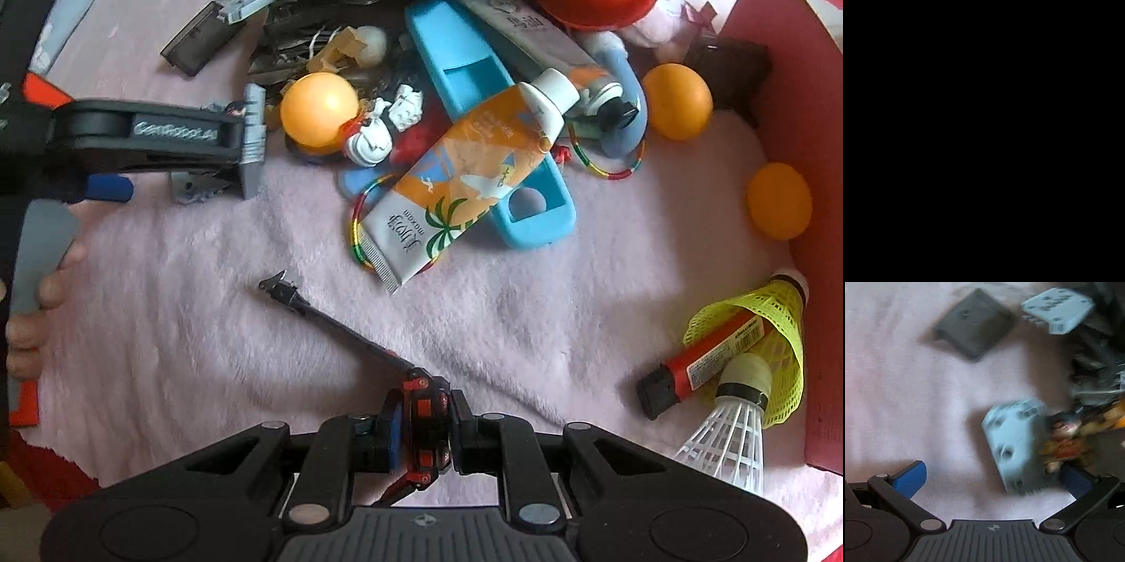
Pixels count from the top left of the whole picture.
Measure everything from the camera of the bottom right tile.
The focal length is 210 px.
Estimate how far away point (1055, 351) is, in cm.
17.1
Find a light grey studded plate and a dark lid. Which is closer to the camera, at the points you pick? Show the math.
Light grey studded plate: at (1013, 442), depth ≈ 14.7 cm
Dark lid: at (973, 324), depth ≈ 17.3 cm
Comparison: 14.7 < 17.3
Closer to the camera: light grey studded plate
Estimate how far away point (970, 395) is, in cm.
16.5
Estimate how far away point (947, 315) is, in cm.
16.8
